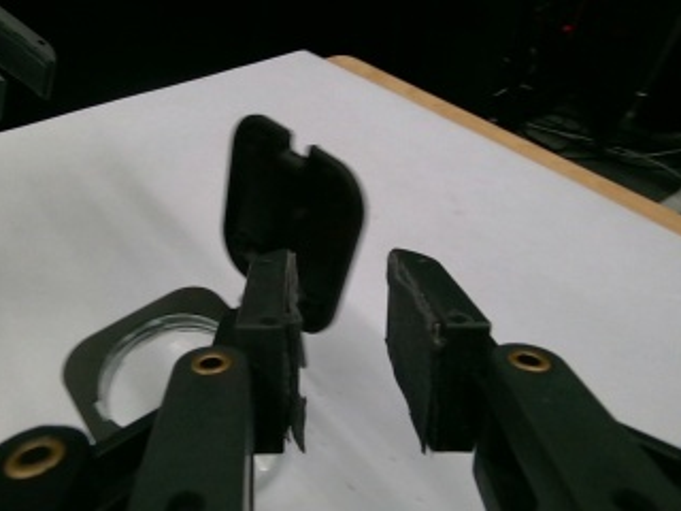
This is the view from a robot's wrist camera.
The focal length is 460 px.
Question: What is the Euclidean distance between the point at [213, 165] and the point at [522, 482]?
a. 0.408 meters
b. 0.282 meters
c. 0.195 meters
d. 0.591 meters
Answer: a

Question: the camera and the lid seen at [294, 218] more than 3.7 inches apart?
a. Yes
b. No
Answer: a

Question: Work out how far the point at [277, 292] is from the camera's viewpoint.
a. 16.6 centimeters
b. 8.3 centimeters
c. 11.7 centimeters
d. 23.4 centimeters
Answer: b

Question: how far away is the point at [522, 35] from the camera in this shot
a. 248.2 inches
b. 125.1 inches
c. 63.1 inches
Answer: c

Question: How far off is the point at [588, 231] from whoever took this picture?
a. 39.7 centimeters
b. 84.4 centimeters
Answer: a

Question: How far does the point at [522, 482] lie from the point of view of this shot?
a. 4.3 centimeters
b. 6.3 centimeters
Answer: b

